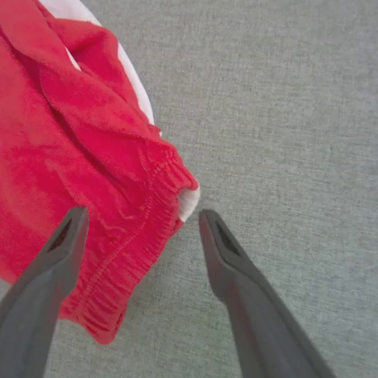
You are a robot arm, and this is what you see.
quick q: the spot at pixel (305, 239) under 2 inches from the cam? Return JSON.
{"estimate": false}
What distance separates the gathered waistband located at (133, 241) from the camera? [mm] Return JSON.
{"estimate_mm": 121}
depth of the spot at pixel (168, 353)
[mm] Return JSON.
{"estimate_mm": 136}
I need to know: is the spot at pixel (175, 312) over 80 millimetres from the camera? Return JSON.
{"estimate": true}
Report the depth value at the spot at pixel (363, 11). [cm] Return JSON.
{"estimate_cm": 17.1}
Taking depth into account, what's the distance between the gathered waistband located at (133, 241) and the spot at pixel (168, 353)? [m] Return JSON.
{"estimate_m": 0.060}
